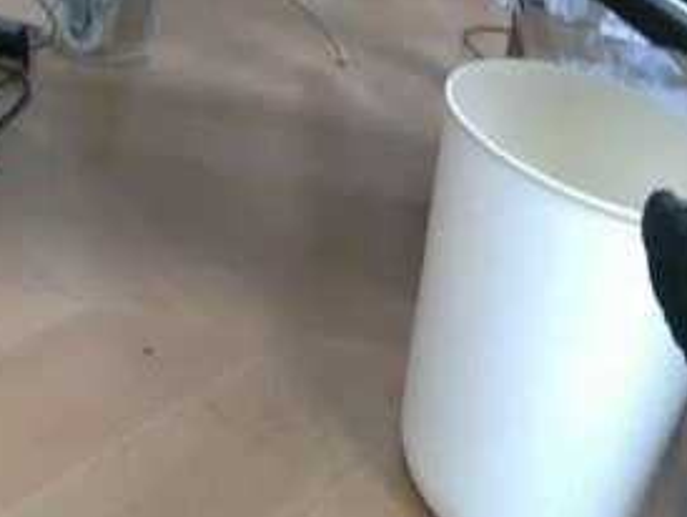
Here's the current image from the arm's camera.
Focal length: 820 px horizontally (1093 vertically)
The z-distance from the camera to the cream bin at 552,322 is 55 centimeters.
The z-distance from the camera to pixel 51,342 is 72 centimeters.
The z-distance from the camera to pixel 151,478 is 64 centimeters.
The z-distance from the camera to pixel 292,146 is 114 centimeters.
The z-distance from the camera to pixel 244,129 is 115 centimeters.
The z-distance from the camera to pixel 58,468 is 62 centimeters.
